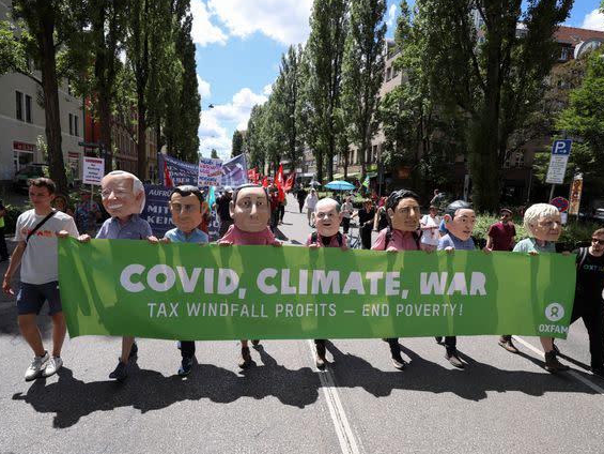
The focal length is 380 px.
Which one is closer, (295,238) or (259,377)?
(259,377)

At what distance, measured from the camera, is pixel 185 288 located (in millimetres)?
3813

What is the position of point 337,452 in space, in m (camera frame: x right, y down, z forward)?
(0.27, 1.67, 2.82)

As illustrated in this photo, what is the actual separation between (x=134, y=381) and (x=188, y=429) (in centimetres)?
106

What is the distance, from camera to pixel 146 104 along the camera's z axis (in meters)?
23.7

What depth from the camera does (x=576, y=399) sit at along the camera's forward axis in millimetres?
3642

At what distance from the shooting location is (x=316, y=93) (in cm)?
3619

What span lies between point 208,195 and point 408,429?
28.3 ft

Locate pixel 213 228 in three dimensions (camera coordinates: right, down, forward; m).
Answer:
(-2.54, 0.05, 11.11)

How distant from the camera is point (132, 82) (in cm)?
2347

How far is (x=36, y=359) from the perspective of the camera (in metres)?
3.82

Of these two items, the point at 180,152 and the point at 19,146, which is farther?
the point at 180,152

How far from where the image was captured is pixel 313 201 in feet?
52.4

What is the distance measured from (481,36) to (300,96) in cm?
2718

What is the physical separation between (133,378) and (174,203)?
1.79 meters

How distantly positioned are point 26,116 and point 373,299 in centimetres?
3330

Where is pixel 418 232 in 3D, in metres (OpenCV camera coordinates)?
(1.35, 0.07, 4.31)

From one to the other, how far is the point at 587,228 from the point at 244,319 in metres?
11.2

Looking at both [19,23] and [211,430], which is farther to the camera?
[19,23]

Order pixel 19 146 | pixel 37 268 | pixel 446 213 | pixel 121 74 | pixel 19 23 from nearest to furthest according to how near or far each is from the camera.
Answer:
pixel 37 268 < pixel 446 213 < pixel 19 23 < pixel 121 74 < pixel 19 146

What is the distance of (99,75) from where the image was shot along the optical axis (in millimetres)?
16653

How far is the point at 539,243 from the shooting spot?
428cm

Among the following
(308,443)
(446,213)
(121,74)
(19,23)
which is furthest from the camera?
(121,74)
